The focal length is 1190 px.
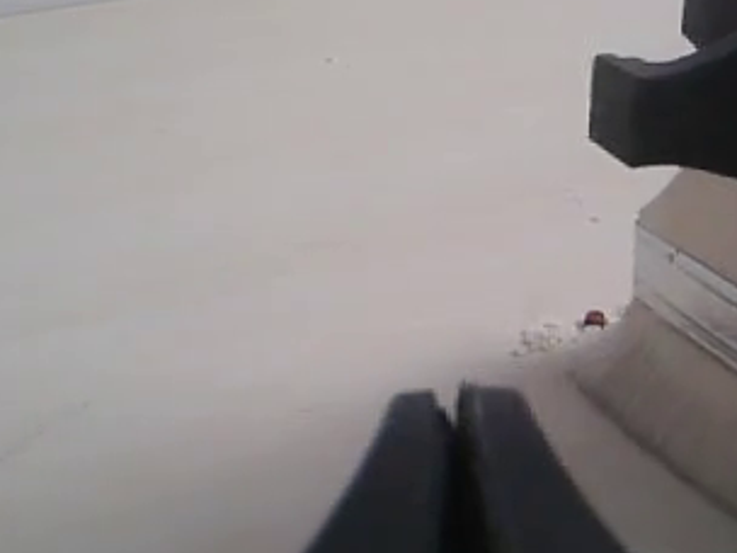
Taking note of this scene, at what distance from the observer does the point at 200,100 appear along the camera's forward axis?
0.593m

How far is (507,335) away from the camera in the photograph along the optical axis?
429 millimetres

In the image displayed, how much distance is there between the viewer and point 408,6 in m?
0.674

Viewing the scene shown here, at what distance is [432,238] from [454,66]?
0.157 meters

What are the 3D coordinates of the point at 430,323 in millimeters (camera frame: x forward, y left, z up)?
(438, -23, -17)

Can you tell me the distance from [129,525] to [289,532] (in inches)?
1.90

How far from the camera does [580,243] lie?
0.473 meters

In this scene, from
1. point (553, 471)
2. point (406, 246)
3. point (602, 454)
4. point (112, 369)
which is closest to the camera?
point (553, 471)

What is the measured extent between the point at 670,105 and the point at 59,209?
0.344 metres

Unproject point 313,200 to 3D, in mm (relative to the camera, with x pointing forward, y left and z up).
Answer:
(511, 23, 33)

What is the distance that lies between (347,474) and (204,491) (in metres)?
0.044

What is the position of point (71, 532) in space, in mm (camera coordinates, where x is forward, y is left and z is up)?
(370, 87, -74)

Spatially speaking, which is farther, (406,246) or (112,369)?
(406,246)

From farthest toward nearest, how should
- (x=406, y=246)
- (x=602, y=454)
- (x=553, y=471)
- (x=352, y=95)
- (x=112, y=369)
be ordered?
(x=352, y=95) → (x=406, y=246) → (x=112, y=369) → (x=602, y=454) → (x=553, y=471)

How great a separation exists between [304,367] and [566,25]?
0.306 m

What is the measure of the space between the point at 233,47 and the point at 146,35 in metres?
0.055

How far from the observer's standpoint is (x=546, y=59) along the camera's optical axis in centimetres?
61.0

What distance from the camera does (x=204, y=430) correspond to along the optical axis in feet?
1.313

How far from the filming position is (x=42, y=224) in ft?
1.666

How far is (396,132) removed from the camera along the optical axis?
55.7cm

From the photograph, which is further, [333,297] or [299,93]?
[299,93]

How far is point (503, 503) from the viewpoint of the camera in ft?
0.307

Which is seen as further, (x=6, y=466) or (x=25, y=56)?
(x=25, y=56)
